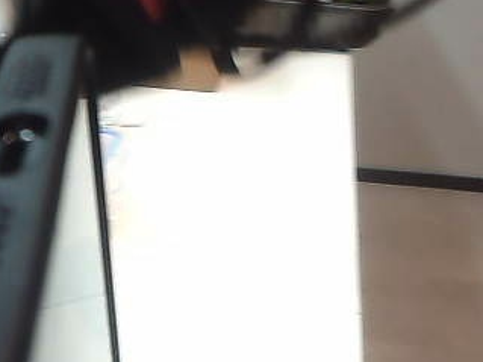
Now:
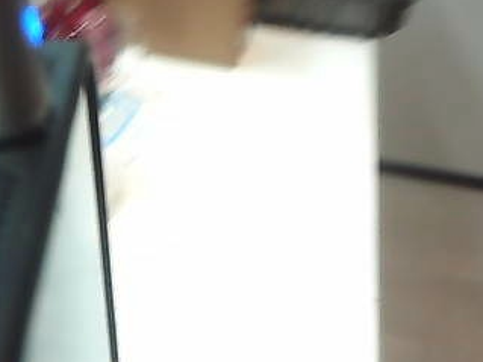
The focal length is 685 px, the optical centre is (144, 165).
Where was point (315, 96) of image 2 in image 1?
[296, 113]
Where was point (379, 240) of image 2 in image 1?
[372, 246]
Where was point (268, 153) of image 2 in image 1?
[253, 174]
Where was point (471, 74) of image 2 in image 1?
[451, 77]
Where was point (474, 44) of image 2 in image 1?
[452, 48]
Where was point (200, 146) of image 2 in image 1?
[186, 171]
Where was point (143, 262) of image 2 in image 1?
[136, 292]
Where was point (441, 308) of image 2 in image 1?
[437, 310]
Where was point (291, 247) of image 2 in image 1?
[280, 267]
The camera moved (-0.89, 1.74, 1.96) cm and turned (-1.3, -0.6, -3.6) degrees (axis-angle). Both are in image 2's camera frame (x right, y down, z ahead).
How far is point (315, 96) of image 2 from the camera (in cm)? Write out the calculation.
Match in image 1: (296, 113)
Lens distortion: small
Without the rotation = (296, 113) rotated by (1.3, 0.6, 3.6) degrees = (307, 107)
Shift in y = 107 − 96 = 11 px
Pixels from centre = 107 − 165 = -58 px
Depth = (focal length × move down − pixels from centre × move ahead) ÷ shift = (685 × 1.74 − (-58) × 1.96) ÷ 11 = (1191.9 − (-113.68)) ÷ 11 = 1305.58 ÷ 11 = 118.7 cm
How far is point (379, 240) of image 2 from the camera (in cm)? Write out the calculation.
Match in image 1: (372, 246)
Lens distortion: small
Without the rotation = (372, 246) rotated by (1.3, 0.6, 3.6) degrees = (374, 245)
Shift in x = 374 − 379 = -5 px, too small to triangulate
Depth by eye ≈ 218.2 cm
